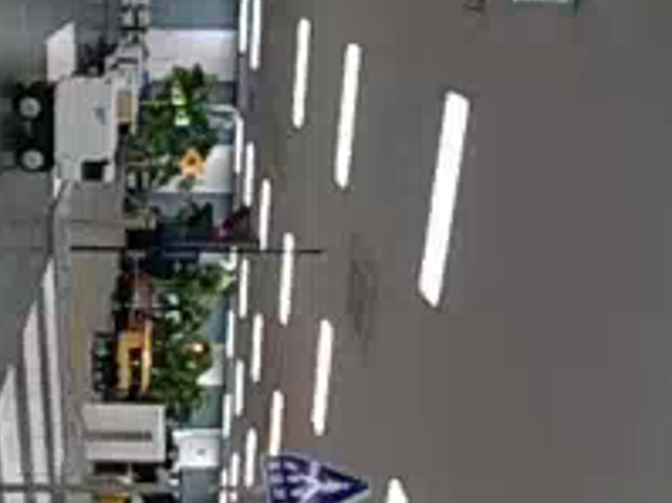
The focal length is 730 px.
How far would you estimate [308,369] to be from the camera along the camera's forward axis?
27.107 ft

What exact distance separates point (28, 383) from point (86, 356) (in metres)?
3.407

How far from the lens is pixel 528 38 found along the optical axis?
3.538m

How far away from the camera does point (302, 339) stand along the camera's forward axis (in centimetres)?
850.6

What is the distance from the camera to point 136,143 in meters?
8.878

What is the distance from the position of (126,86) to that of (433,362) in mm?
5396

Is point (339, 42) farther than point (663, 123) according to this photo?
Yes

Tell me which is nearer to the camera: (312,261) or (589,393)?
(589,393)

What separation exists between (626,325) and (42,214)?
478.9 centimetres

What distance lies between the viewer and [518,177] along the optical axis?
3.636m

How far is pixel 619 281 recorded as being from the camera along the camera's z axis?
2880 mm

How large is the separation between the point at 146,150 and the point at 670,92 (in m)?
7.155

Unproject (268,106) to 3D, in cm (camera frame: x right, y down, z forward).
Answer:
(-104.5, -219.2, 1099.3)

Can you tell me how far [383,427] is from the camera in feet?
18.521

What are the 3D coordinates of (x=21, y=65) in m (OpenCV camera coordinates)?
(-2.321, -1.385, 5.070)

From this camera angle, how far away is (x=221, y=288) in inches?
531.12

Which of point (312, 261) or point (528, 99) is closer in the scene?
point (528, 99)

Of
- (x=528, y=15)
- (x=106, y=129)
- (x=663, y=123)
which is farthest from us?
(x=106, y=129)

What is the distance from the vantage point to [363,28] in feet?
20.376

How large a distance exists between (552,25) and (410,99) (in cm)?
183.7

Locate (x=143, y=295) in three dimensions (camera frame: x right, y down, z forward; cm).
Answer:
(-355.7, 81.4, 1314.5)

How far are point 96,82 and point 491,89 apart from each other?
267.3 cm

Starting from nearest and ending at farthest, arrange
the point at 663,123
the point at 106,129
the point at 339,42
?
the point at 663,123 → the point at 106,129 → the point at 339,42
